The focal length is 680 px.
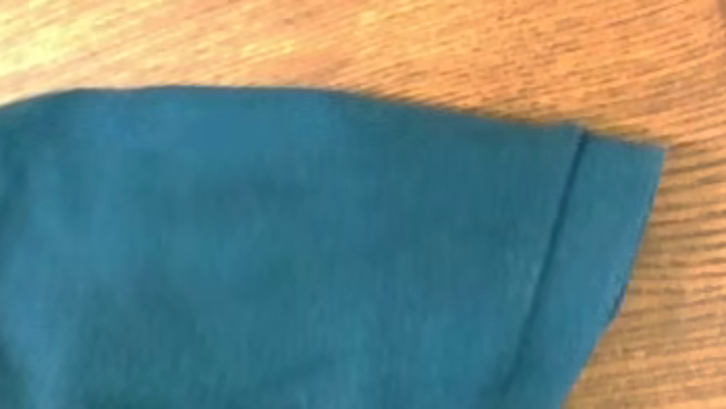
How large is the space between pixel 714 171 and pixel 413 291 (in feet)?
0.26

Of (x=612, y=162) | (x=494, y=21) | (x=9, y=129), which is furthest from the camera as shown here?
(x=9, y=129)

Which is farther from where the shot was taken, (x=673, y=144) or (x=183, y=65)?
(x=183, y=65)

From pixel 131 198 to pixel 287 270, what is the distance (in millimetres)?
52

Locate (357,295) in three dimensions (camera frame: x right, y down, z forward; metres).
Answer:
(-0.001, 0.023, 0.170)

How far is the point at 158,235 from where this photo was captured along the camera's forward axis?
0.19 meters

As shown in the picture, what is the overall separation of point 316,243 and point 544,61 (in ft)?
0.25

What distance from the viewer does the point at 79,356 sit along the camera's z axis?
189mm

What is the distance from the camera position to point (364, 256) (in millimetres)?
171

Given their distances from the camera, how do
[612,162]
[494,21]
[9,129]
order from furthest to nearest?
[9,129]
[494,21]
[612,162]

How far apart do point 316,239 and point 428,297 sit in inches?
1.32

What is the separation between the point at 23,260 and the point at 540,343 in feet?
0.48

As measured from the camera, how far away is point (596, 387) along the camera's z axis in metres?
0.16

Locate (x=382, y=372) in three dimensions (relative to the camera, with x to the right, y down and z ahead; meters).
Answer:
(0.005, 0.042, 0.165)

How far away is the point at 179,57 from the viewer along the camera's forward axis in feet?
0.70

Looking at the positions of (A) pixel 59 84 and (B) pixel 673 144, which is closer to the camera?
(B) pixel 673 144

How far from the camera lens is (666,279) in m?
0.16

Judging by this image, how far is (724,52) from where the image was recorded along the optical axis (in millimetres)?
158

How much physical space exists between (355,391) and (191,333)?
0.05 m

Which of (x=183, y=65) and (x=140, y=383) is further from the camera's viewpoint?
(x=183, y=65)

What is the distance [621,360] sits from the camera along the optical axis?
0.520 ft

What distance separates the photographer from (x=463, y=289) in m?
0.16

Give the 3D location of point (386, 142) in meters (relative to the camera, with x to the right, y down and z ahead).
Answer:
(0.007, -0.016, 0.174)
